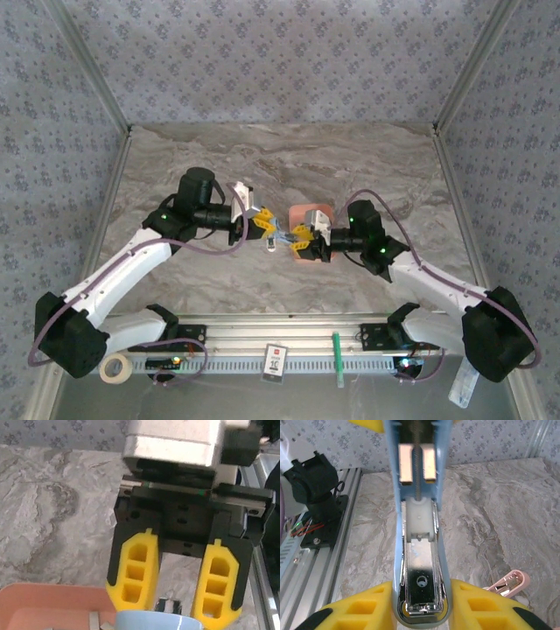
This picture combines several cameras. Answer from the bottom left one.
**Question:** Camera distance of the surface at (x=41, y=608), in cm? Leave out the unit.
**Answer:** 38.7

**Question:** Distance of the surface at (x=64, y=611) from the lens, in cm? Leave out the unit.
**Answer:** 38.4

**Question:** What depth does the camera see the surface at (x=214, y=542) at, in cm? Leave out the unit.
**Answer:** 16.9

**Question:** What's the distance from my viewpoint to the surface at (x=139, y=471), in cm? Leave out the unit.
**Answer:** 15.0

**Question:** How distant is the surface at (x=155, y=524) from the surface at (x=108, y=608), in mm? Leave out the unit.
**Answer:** 232

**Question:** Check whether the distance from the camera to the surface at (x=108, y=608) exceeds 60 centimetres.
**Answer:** no

